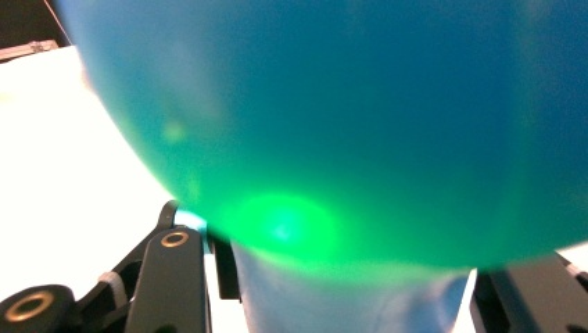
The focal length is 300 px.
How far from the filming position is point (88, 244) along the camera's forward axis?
0.615 feet

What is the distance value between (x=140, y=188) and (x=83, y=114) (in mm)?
151

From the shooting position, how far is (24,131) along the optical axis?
0.292m

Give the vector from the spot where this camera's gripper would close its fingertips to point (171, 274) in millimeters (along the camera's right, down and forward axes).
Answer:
(-33, 15, -54)

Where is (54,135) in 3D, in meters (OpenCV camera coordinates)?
(-0.226, -0.029, 0.282)

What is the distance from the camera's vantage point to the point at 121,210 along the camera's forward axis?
0.206 metres

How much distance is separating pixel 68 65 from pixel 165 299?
0.485 m

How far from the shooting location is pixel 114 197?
216 mm

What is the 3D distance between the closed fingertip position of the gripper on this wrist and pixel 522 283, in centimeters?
6.7

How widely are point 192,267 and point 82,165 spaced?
0.790 feet

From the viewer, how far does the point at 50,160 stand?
25.4 centimetres

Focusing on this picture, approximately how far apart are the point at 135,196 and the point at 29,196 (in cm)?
8.3

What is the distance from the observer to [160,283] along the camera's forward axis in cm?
5.6

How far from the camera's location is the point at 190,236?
71 mm

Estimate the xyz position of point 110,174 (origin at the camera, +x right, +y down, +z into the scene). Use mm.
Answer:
(-144, 6, 235)

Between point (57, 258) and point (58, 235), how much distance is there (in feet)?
0.064

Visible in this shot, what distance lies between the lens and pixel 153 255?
0.210ft

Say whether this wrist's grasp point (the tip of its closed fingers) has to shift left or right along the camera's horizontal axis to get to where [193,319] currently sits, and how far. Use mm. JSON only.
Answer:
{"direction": "left", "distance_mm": 25}

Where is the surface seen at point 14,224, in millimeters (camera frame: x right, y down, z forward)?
(-190, 40, 204)

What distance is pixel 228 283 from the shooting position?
8.9cm
